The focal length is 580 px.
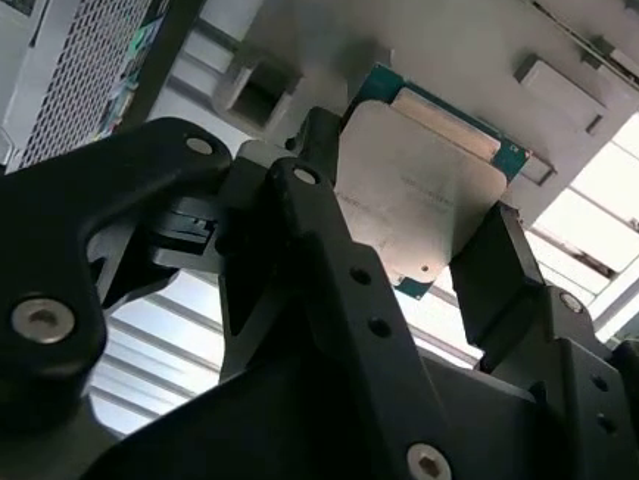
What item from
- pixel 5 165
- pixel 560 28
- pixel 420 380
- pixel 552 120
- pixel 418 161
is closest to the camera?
pixel 420 380

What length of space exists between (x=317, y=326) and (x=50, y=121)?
0.201m

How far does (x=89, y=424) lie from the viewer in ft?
0.218

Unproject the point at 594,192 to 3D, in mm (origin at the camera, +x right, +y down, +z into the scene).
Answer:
(181, -31, 369)

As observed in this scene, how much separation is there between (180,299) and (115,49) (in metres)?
0.219

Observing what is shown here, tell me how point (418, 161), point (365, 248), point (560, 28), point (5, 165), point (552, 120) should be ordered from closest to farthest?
point (365, 248)
point (418, 161)
point (5, 165)
point (560, 28)
point (552, 120)

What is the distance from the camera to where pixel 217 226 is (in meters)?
0.106

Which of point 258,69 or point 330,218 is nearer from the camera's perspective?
point 330,218

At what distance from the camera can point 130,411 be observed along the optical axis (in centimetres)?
51.2

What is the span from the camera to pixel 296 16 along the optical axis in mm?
325

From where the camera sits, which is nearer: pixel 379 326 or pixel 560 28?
pixel 379 326

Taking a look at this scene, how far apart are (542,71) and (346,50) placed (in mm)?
112

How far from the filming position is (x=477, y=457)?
0.244 feet

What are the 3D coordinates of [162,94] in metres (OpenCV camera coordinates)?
(-0.096, -0.089, 0.362)

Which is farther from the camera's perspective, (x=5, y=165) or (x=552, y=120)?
(x=552, y=120)

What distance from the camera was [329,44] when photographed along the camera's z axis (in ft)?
1.086

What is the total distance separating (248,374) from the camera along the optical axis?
0.076 m

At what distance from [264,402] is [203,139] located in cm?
5.7

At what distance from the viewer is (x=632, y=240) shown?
38.5cm

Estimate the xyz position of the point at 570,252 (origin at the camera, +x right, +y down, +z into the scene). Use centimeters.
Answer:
(17.7, 0.9, 39.8)

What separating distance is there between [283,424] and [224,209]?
4.5 centimetres

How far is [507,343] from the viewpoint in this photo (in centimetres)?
11.9

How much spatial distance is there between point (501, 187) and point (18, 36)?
0.149m
